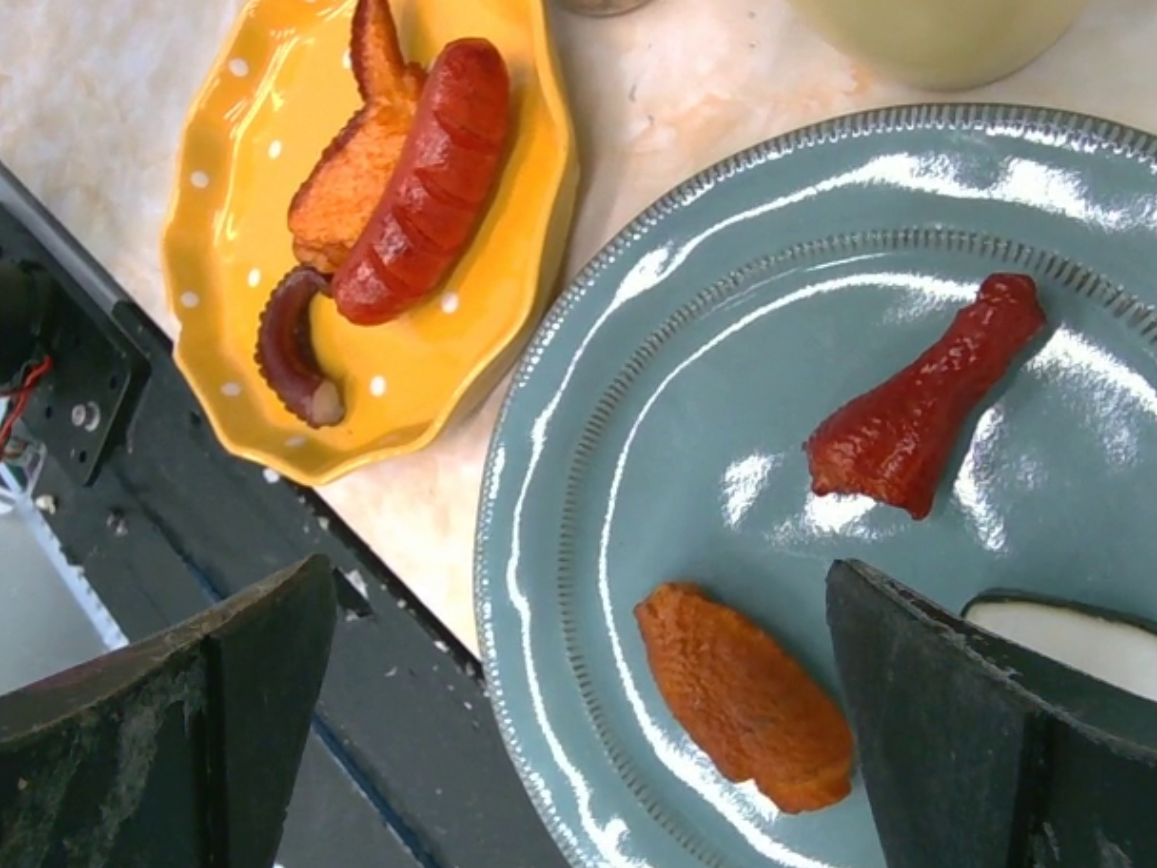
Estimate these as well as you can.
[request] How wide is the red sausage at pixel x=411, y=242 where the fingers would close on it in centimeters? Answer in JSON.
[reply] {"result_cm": 2.9}
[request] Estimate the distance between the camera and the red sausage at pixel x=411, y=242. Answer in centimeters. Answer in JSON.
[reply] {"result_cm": 25.2}
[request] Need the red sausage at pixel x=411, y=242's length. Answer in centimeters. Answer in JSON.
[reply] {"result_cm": 9.1}
